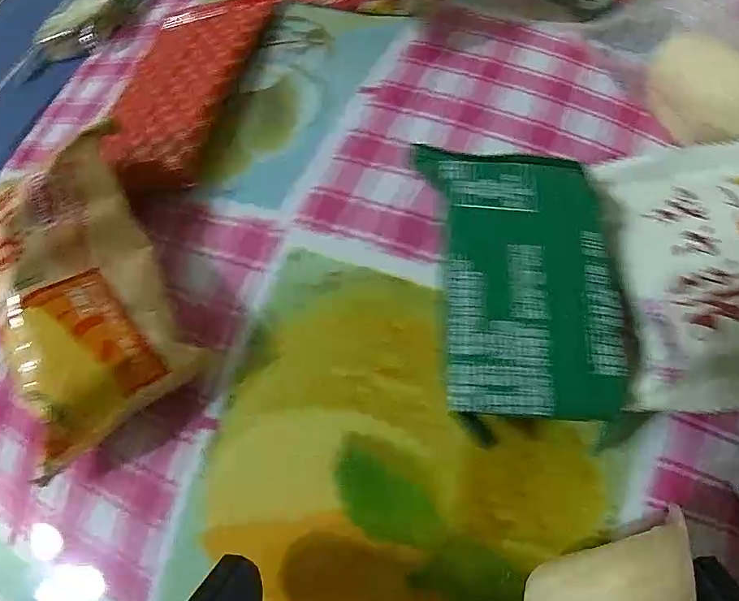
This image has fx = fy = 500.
How far does the camera sit from the spot at pixel x=718, y=538 in cm? No need to be exact. Tell me briefly. Answer: 10 centimetres or so.
Given the spot at pixel x=367, y=114 and the spot at pixel x=411, y=460, return the one closer to the camera. Tell me briefly. Answer: The spot at pixel x=411, y=460, I think.
What's the length of the vector from the spot at pixel x=327, y=341 to the spot at pixel x=411, y=460 in cm? No need to be exact. Tell me briefly. Answer: Around 4 centimetres, point to point.
Which object, the spot at pixel x=308, y=258 or the spot at pixel x=565, y=250, has more distance to the camera? Tell me briefly. Answer: The farther one is the spot at pixel x=308, y=258.
Could you tell me how far apart the spot at pixel x=565, y=250 and the spot at pixel x=308, y=258 really are in cm? No need to be exact. Tell me briefly. Answer: Looks like 7 centimetres.
Give the depth of the spot at pixel x=422, y=457 relative to the camera. Use cm. No need to be exact. Tell me briefly. Answer: I'd estimate 12 centimetres.
